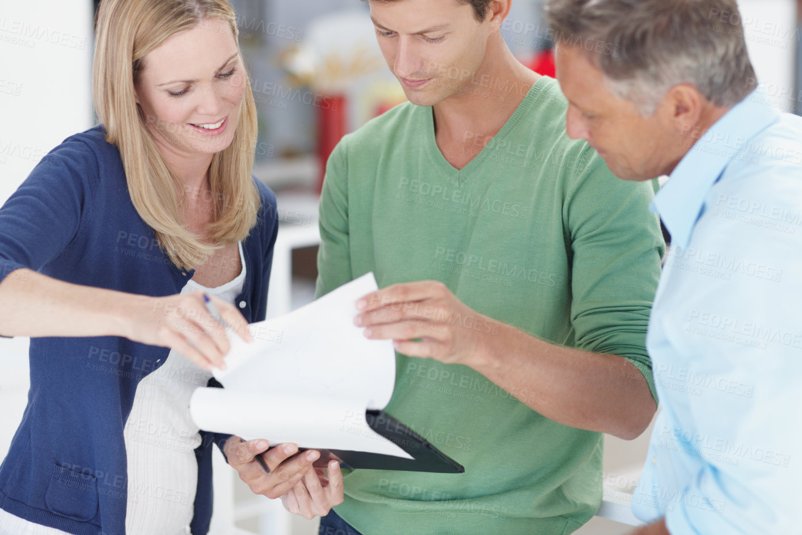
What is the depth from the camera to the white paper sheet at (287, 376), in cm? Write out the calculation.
Edge pixels: (193, 392), (392, 392)
True size across the line of sight ≈ 19.3 cm
Size in pixels = 392 - 193 = 199 px
Focal length ≈ 2190 px
Depth = focal length · true size / size in pixels = 2190 · 19.3 / 199 = 212.4 cm
